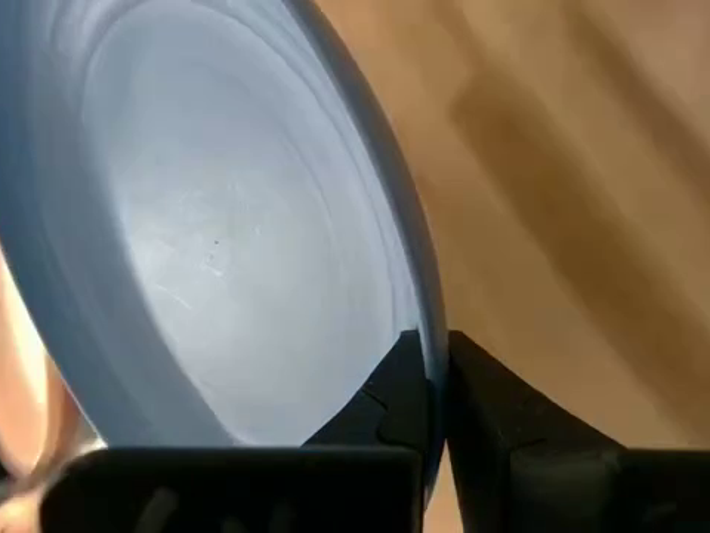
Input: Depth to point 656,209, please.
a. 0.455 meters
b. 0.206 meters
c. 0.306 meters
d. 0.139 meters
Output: b. 0.206 meters
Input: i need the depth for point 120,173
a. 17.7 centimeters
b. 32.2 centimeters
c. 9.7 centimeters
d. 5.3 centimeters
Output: a. 17.7 centimeters
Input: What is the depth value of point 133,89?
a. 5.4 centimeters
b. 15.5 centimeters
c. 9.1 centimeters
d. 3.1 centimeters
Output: b. 15.5 centimeters
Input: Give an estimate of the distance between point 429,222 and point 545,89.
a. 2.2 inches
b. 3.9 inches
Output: b. 3.9 inches
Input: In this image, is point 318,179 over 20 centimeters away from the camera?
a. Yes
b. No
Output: b. No
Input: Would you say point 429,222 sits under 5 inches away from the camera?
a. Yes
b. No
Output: b. No
